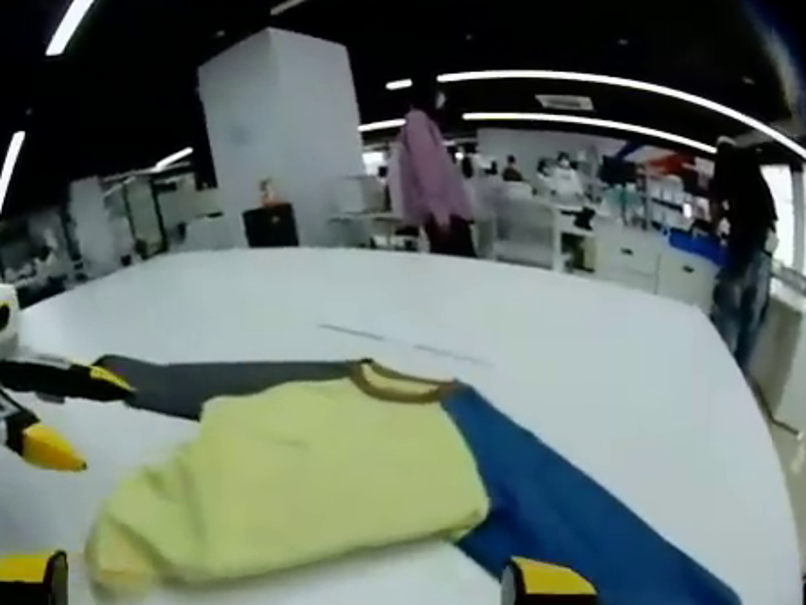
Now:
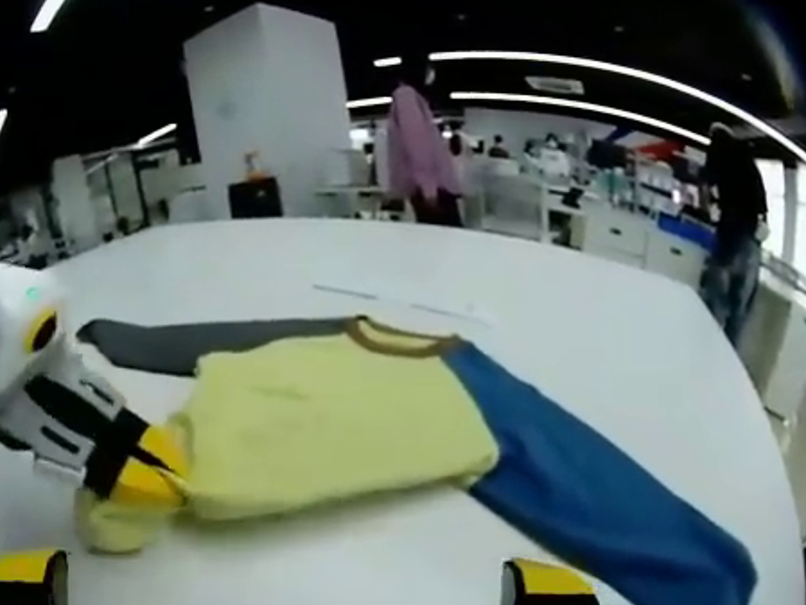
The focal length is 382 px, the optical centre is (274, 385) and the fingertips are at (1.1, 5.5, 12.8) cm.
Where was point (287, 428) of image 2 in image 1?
[286, 478]
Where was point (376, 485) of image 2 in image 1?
[366, 539]
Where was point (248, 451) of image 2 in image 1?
[246, 502]
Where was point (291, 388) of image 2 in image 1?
[292, 436]
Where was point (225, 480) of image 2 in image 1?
[222, 531]
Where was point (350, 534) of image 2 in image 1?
[342, 587]
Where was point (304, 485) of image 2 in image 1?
[299, 538]
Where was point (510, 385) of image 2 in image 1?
[508, 432]
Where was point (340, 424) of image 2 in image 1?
[335, 476]
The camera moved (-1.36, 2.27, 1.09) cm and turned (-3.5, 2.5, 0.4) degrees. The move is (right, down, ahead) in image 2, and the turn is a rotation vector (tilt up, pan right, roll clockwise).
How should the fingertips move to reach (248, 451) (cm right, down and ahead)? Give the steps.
In image 1: (246, 502)
Lens distortion: too large to triangulate
Estimated depth ≈ 25.2 cm
Right of the camera = (x − centre x) × depth ÷ focal length = (248 − 274) × 25.2 ÷ 382 = -1.7 cm
Down from the camera = (y − centre y) × depth ÷ focal length = (451 − 385) × 25.2 ÷ 382 = 4.4 cm
From the fingertips = (right, down, depth) − fingertips = (-1.7, 4.4, 25.2) − (1.1, 5.5, 12.8) = (-2.8, -1.1, 12.4) cm
Between the fingers? no
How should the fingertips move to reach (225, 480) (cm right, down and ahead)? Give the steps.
In image 1: (222, 531)
Lens distortion: too large to triangulate
Estimated depth ≈ 22.9 cm
Right of the camera = (x − centre x) × depth ÷ focal length = (225 − 274) × 22.9 ÷ 382 = -2.9 cm
Down from the camera = (y − centre y) × depth ÷ focal length = (480 − 385) × 22.9 ÷ 382 = 5.7 cm
From the fingertips = (right, down, depth) − fingertips = (-2.9, 5.7, 22.9) − (1.1, 5.5, 12.8) = (-4.0, 0.2, 10.1) cm
Between the fingers? no
